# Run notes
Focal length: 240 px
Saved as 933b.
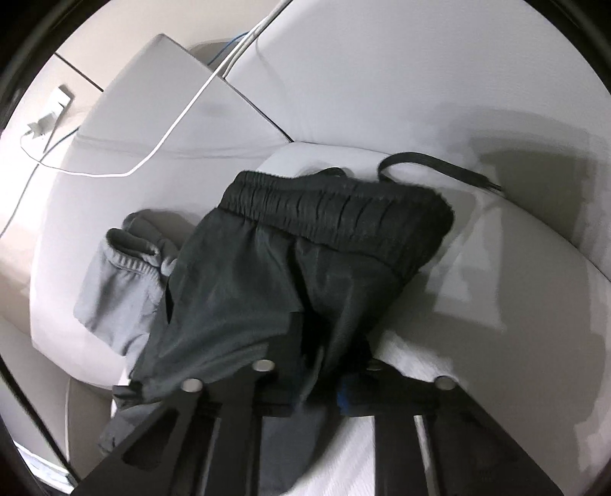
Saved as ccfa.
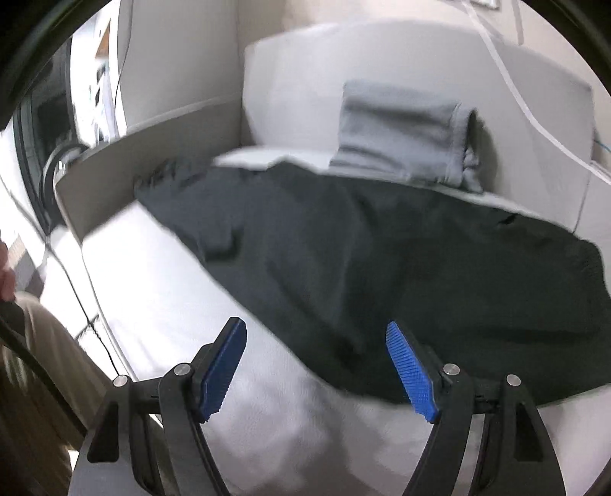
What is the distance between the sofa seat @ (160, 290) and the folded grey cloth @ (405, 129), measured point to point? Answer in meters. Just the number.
0.499
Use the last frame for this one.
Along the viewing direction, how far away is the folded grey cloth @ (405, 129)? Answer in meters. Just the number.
0.404
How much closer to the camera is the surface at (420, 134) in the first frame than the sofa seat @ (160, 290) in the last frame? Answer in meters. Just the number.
0.050
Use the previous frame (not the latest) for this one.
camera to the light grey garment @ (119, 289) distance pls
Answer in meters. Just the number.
0.350
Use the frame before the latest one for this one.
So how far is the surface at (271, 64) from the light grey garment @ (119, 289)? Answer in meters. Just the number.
0.466
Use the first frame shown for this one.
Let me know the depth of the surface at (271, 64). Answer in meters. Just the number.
0.193
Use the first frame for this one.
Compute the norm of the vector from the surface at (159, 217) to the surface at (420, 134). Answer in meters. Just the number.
0.470
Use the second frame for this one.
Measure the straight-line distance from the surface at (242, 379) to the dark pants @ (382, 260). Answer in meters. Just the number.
0.153
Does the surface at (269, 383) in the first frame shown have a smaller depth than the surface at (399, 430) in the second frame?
yes
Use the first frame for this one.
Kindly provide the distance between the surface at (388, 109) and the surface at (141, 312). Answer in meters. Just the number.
0.503
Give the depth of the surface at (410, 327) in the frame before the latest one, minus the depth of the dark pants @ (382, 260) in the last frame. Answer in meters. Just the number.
-0.080
